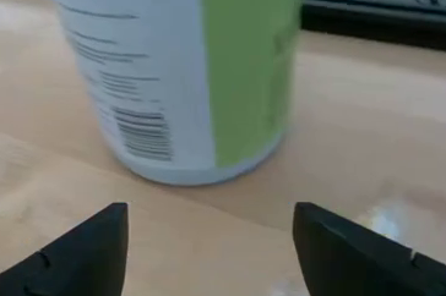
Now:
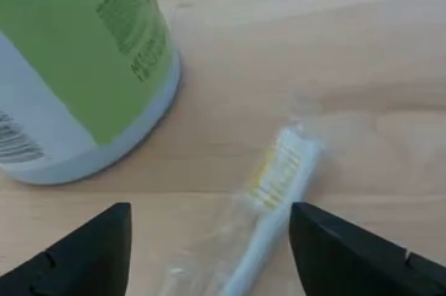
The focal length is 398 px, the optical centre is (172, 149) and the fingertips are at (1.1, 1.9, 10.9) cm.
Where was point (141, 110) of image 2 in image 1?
[256, 151]
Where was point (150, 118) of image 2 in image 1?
[258, 158]
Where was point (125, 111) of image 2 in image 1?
[246, 149]
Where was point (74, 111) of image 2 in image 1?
[214, 138]
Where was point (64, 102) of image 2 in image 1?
[213, 129]
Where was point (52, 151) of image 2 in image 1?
[179, 159]
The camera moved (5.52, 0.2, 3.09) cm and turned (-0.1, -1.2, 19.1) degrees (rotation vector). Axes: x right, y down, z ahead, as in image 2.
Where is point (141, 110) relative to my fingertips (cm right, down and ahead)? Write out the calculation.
Same point in image 1: (256, 151)
Lens distortion: small
Without the rotation = (256, 151) rotated by (0.1, 1.2, -19.1) degrees = (260, 121)
Parallax in x = 260 - 141 = 119 px
Pixels from centre = 260 - 172 = 88 px
Depth = (focal length × move right - pixels from centre × move ahead) / parallax = (398 × 5.52 - 88 × 3.09) / 119 = (2196.96 - 271.92) / 119 = 1925.04 / 119 = 16.2 cm
Right of the camera = (x - centre x) × depth / focal length = (141 - 172) × 16.2 / 398 = -1.3 cm
Down from the camera = (y - centre y) × depth / focal length = (110 - 149) × 16.2 / 398 = -1.6 cm
Offset = (right, down, depth) - fingertips = (-1.3, -1.6, 16.2) - (1.1, 1.9, 10.9) = (-2.4, -3.5, 5.3) cm
Would the fingertips close on that exact spot? no
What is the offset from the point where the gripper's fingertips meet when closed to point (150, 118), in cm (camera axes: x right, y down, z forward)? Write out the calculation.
Same point in image 1: (258, 158)
Lens distortion: small
Without the rotation = (258, 158) rotated by (0.1, 1.2, -19.1) degrees = (265, 127)
Parallax in x = 265 - 150 = 115 px
Pixels from centre = 265 - 172 = 93 px
Depth = (focal length × move right - pixels from centre × move ahead) / parallax = (398 × 5.52 - 93 × 3.09) / 115 = (2196.96 - 287.37) / 115 = 1909.59 / 115 = 16.6 cm
Right of the camera = (x - centre x) × depth / focal length = (150 - 172) × 16.6 / 398 = -0.9 cm
Down from the camera = (y - centre y) × depth / focal length = (118 - 149) × 16.6 / 398 = -1.3 cm
Offset = (right, down, depth) - fingertips = (-0.9, -1.3, 16.6) - (1.1, 1.9, 10.9) = (-2.0, -3.2, 5.7) cm
Would the fingertips close on that exact spot? no
